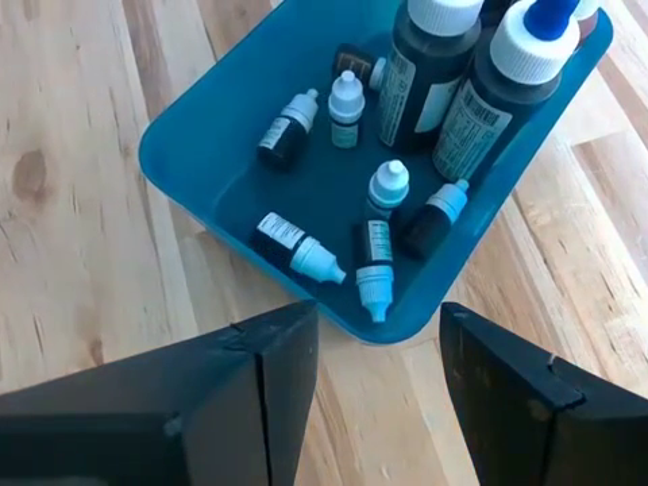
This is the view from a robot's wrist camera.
distance from camera to the surface at (300, 411):
8.4 cm
distance from camera to the surface at (469, 139):
19.2 cm
distance from camera to the surface at (547, 326):
20.9 cm
